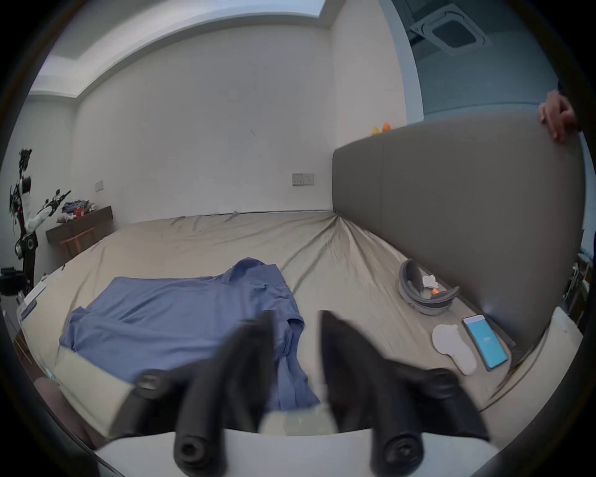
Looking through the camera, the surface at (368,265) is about 0.56 m away.
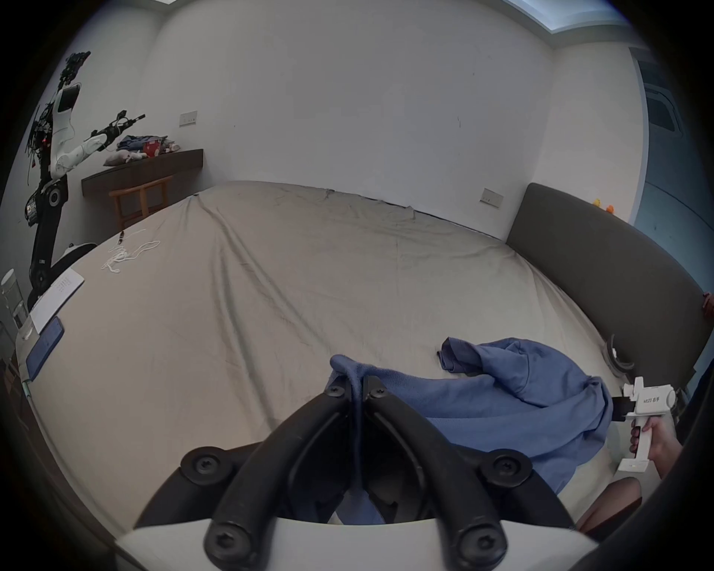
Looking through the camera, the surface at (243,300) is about 0.33 m away.
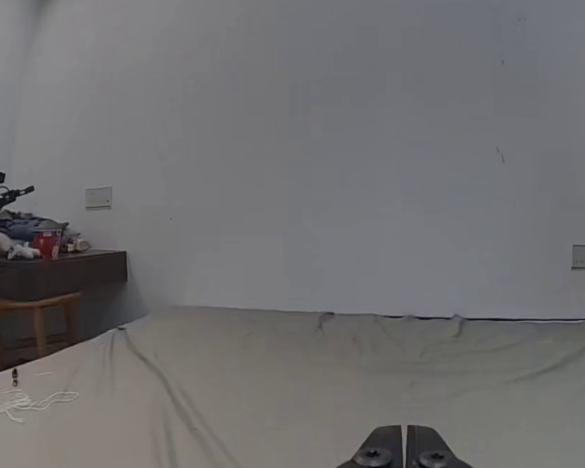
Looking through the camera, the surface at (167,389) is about 0.82 m away.
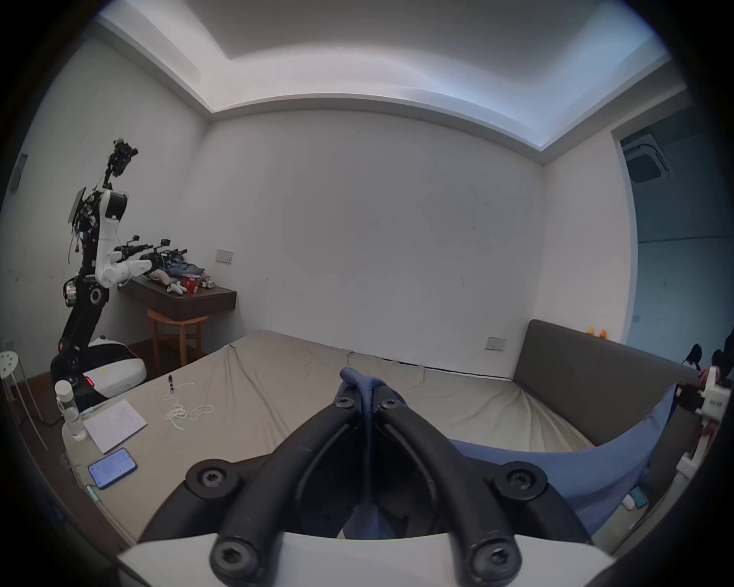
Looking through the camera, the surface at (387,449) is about 0.08 m away.
